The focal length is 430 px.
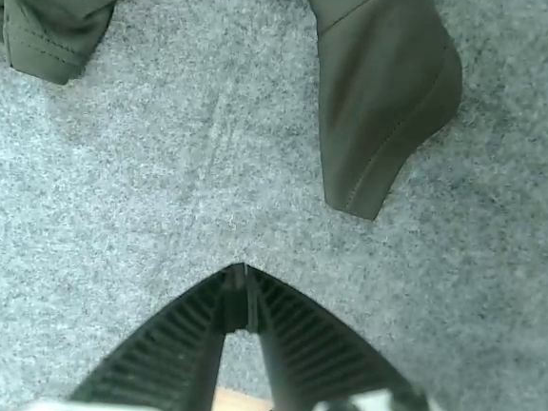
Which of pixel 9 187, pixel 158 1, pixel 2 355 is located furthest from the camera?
pixel 2 355

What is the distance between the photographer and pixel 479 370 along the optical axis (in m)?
0.255

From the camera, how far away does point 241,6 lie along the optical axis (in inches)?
8.13

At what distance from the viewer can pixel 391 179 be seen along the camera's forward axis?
8.77 inches

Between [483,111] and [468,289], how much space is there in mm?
98

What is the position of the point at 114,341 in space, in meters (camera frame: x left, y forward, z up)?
(0.092, 0.249, -0.079)

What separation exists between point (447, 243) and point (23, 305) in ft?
0.787

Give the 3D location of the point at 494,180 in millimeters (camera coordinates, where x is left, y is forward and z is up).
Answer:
(-116, 228, 13)

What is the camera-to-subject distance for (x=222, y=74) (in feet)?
0.704

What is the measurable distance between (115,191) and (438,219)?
0.174 meters

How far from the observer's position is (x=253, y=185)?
22.7 cm

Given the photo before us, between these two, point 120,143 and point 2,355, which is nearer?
point 120,143

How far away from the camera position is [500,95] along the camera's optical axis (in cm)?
21.8

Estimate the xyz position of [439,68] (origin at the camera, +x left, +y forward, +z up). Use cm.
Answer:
(-7.4, 19.3, 6.2)

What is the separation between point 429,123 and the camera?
20.5 cm

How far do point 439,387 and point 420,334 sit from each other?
0.038 meters

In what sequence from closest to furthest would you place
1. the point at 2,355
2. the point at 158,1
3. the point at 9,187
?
the point at 158,1 → the point at 9,187 → the point at 2,355

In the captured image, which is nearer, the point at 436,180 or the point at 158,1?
the point at 158,1

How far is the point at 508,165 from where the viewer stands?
0.743 feet

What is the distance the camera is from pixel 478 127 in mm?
221

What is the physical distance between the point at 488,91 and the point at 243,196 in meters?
0.135

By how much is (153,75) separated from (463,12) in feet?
0.508

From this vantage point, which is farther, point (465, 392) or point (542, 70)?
point (465, 392)
